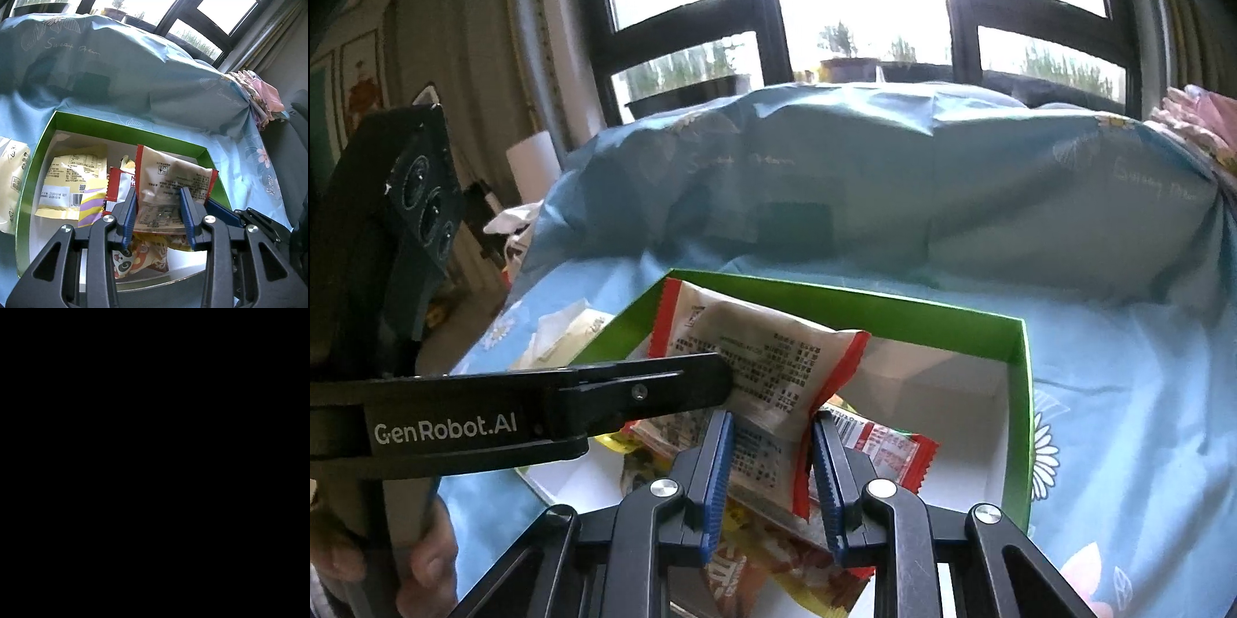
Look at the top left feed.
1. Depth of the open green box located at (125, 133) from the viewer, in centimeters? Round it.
Roughly 21cm.
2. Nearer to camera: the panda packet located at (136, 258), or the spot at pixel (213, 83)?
The closer one is the panda packet located at (136, 258).
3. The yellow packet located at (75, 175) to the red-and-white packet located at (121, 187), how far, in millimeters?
Looks like 73mm.
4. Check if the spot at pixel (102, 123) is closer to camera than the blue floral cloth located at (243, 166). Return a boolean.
true
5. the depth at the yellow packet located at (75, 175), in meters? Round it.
0.16m or so.
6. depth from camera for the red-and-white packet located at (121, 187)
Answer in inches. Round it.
Maybe 5in.
